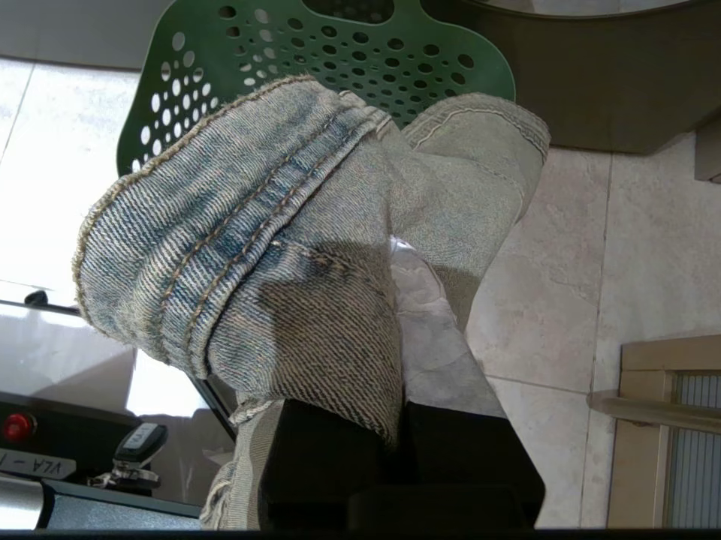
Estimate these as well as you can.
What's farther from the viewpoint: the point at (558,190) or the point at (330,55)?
point at (558,190)
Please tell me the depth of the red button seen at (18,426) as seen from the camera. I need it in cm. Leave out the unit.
50.4
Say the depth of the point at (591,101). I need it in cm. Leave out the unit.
69.2
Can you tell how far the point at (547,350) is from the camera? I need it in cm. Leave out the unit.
77.5
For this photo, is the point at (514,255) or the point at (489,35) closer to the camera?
point at (489,35)
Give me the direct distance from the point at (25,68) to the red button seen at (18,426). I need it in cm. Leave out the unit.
66.0
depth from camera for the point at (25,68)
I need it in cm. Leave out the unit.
83.4
